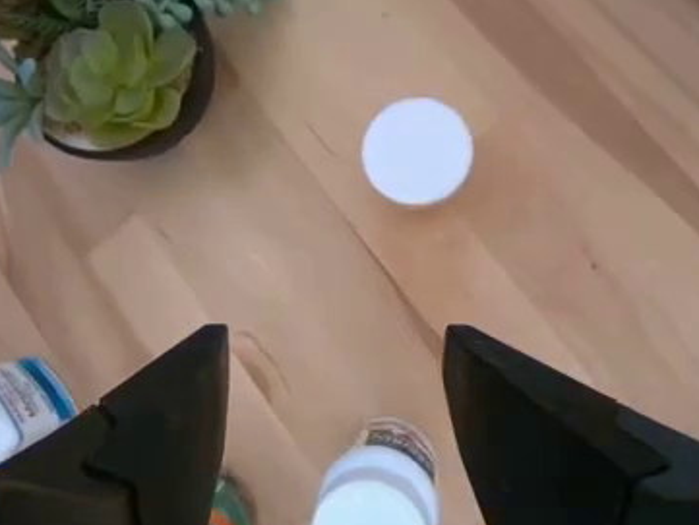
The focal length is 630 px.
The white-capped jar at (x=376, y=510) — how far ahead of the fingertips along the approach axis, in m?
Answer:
0.085 m.
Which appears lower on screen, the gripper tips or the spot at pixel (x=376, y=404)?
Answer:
The spot at pixel (x=376, y=404) is lower in the shot.
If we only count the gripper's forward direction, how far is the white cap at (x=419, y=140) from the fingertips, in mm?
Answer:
That'd be 161 mm.
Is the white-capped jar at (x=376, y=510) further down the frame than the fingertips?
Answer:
Yes.
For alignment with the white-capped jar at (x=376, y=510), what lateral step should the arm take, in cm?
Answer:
From here, 2.3 cm to the right.
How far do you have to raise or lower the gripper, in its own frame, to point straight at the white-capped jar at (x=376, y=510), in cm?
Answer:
It's 11.7 cm down in the gripper's frame.
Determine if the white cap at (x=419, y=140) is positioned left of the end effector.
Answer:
no
